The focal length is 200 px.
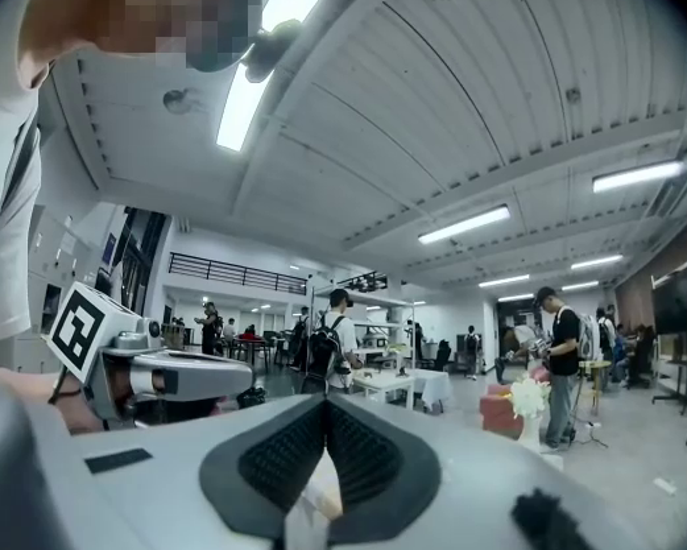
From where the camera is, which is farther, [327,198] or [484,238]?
[484,238]

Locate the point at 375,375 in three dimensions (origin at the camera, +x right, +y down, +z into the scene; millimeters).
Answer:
(410, 1247, 2282)

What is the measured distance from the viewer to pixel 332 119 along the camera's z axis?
1522 mm

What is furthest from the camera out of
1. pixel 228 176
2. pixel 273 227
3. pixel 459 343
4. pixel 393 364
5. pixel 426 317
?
pixel 426 317

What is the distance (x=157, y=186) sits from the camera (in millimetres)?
1932

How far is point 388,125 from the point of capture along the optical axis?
5.130 feet

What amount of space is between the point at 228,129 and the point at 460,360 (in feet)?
24.514

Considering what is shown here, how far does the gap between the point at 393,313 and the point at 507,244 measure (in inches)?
103.81

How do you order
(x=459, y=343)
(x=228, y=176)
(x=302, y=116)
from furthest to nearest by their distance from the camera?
(x=459, y=343) > (x=228, y=176) > (x=302, y=116)

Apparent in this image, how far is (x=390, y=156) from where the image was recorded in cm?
189.7

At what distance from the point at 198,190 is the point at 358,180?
2.054 meters

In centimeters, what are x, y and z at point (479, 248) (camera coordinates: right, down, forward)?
(273.4, -57.2, 361.4)

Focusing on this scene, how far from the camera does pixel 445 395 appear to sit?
2581 millimetres

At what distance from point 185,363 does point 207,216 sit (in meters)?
2.909

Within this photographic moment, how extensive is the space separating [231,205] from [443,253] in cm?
406.0

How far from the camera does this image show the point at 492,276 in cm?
492.4

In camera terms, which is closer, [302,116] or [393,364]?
[302,116]

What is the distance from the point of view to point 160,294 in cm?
516.3

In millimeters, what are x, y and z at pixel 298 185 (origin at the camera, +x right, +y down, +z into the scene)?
(-537, -1109, 2311)

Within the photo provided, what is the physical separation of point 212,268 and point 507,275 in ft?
29.414

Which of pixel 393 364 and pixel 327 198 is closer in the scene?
pixel 327 198

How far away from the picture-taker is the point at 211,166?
6.031 ft

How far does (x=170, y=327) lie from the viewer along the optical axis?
4.046 metres
